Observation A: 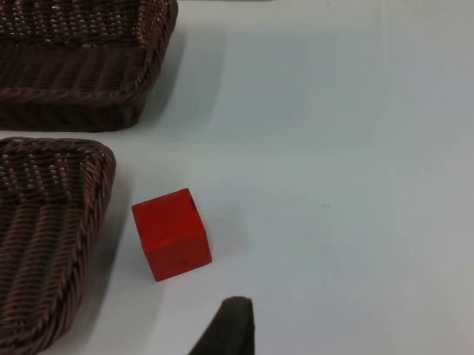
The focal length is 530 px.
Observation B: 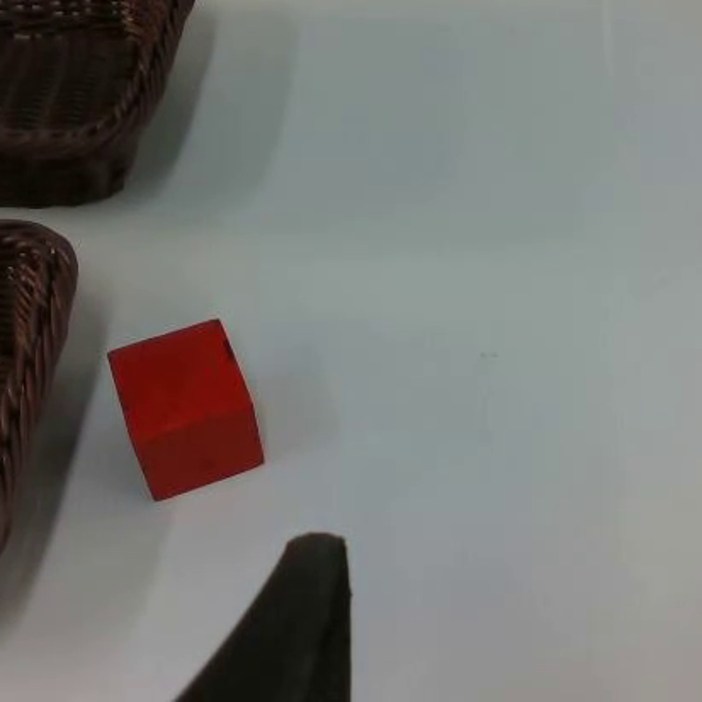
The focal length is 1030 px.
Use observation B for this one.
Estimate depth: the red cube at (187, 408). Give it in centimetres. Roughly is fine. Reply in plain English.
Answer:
The z-distance from the camera to the red cube at (187, 408) is 41 centimeters.
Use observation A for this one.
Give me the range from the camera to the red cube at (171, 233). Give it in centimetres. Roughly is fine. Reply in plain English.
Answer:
Along the camera's viewing axis, the red cube at (171, 233) is 41 centimeters out.
